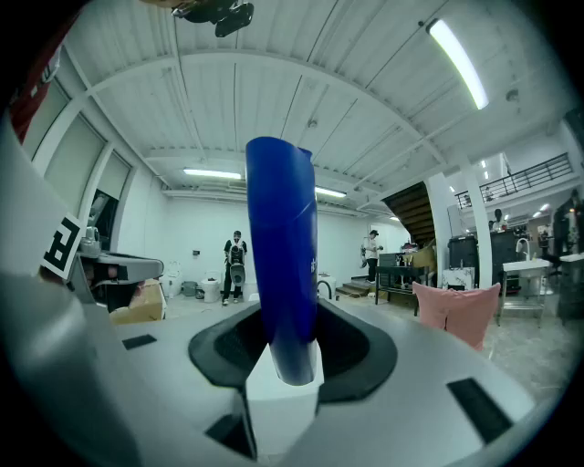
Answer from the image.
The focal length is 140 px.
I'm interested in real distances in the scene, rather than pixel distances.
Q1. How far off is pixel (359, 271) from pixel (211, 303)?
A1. 4.62 m.

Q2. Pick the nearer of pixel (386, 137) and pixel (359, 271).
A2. Pixel (386, 137).

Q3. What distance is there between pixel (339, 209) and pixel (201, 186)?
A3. 4.05 m.

